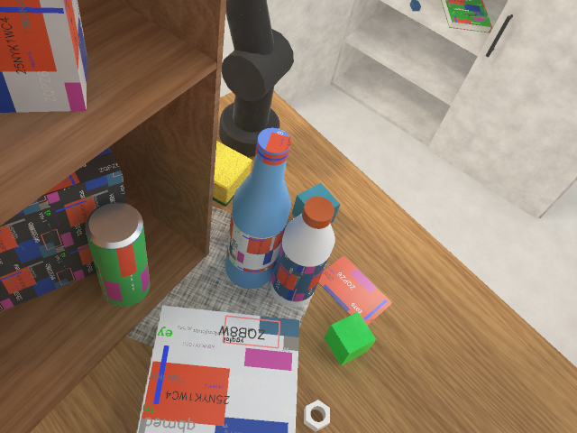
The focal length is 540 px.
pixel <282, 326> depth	57 cm.
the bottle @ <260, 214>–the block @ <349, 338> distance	18 cm.
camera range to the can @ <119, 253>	51 cm.
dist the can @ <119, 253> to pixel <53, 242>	8 cm.
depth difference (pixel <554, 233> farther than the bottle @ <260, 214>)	130 cm.
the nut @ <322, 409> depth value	58 cm.
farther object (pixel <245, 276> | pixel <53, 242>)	Pixel <245, 276>.
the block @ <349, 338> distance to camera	59 cm.
